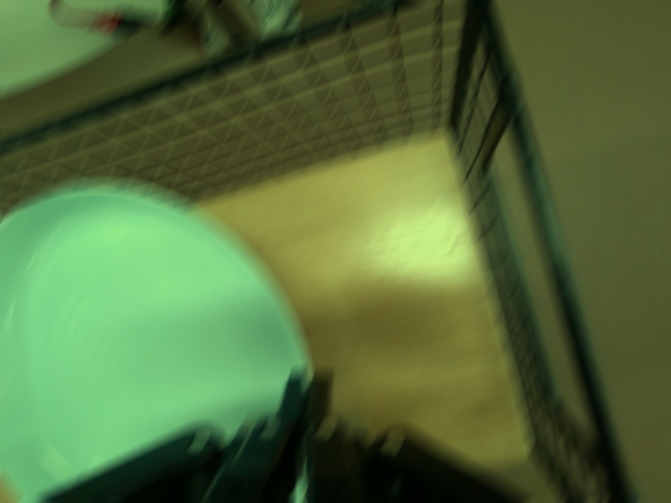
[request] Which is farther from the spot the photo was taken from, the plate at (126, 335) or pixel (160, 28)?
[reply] pixel (160, 28)
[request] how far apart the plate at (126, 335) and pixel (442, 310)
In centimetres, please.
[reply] 17.1
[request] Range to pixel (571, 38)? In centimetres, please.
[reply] 32.7
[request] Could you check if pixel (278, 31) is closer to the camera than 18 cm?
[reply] No.
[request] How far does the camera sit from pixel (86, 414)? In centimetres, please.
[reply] 23.4
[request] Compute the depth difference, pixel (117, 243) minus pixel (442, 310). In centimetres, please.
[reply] -4.2
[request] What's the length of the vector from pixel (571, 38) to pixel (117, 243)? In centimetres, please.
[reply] 36.7
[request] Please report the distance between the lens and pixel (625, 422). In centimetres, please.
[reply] 30.9
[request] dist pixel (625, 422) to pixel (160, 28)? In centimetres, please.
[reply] 53.0
